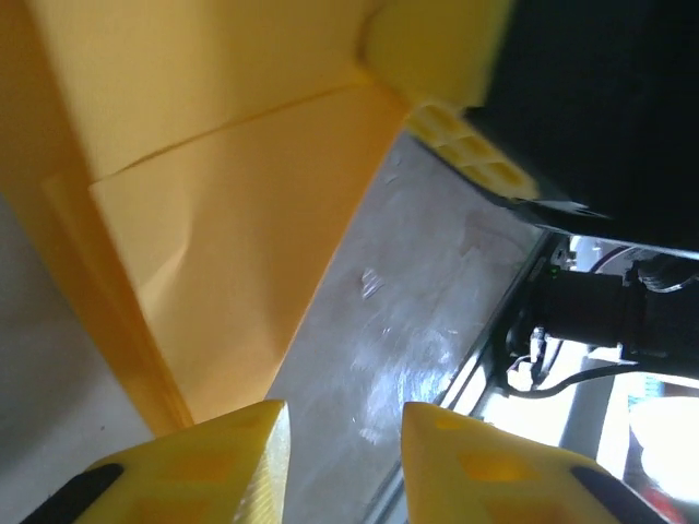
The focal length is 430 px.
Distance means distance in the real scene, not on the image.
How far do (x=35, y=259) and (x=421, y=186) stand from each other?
0.166 metres

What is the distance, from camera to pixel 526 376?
1.245 feet

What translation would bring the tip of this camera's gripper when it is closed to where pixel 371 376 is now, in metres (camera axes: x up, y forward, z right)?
(-0.016, 0.103, 0.013)

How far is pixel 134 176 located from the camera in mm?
89

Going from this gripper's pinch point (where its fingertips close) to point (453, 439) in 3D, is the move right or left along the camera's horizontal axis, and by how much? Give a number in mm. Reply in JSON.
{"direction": "right", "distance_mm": 18}

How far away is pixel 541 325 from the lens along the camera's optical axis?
14.41 inches

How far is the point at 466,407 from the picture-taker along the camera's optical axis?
0.971 feet

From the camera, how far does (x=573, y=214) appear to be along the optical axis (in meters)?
0.119

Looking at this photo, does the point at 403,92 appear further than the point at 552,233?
No

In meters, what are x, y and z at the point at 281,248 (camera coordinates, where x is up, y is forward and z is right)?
(0.005, 0.113, -0.016)

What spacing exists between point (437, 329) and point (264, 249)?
159 mm

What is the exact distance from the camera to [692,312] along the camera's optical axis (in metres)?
0.292

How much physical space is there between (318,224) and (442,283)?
0.472ft

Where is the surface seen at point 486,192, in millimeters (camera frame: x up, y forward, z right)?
(24, 140, 47)

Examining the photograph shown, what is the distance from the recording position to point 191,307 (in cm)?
10.2

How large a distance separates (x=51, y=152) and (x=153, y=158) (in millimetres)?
19

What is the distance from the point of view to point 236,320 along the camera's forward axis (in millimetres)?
110

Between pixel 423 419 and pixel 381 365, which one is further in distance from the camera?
pixel 381 365

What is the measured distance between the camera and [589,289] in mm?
347

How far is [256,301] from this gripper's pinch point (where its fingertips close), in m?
0.038

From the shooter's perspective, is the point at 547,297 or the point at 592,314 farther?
the point at 547,297

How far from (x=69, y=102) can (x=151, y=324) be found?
0.048 meters

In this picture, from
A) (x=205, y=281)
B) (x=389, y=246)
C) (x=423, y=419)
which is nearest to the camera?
(x=423, y=419)

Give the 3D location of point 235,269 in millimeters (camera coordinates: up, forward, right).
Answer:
(-1, 106, -26)

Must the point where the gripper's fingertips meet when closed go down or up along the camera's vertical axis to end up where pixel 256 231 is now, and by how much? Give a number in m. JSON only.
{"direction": "up", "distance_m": 0.043}

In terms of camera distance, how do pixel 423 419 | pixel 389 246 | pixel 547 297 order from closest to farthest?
pixel 423 419, pixel 389 246, pixel 547 297

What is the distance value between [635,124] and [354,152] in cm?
7.0
